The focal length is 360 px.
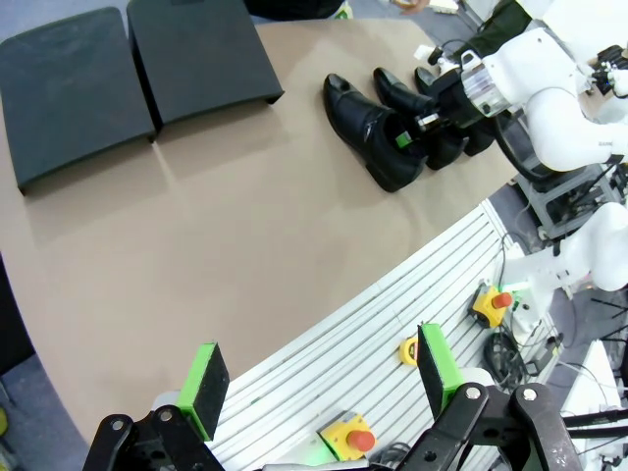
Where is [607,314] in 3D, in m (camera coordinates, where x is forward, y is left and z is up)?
(2.556, -2.818, -0.710)

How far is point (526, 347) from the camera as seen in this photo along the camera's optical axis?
0.865 metres

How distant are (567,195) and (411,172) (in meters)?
2.395

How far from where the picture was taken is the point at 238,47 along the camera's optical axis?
0.527 m

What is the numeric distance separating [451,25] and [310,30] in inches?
125.82

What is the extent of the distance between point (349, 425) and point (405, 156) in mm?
487

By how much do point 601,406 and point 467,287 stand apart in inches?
29.50

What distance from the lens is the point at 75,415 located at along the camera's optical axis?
33.8cm

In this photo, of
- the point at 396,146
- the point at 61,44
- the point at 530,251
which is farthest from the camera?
the point at 530,251

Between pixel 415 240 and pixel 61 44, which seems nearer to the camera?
pixel 61 44

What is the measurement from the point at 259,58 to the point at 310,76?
168 mm

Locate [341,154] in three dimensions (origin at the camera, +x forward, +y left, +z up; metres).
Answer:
(0.648, -0.049, 0.160)

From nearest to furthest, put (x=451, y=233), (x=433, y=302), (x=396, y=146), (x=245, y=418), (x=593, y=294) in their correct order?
(x=245, y=418) < (x=396, y=146) < (x=433, y=302) < (x=451, y=233) < (x=593, y=294)

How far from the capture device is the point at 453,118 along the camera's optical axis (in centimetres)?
52.4

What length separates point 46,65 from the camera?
0.359m

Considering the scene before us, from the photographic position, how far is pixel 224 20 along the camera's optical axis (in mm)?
516

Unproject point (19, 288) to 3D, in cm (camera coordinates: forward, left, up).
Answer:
(35.4, 39.5, -6.4)

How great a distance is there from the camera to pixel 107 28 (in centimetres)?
41.0

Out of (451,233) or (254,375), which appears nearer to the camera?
(254,375)

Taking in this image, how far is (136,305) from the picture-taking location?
422mm

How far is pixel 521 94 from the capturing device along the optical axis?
43.2 centimetres

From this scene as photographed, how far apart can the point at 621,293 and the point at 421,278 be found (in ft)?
11.121

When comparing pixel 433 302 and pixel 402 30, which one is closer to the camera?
pixel 433 302
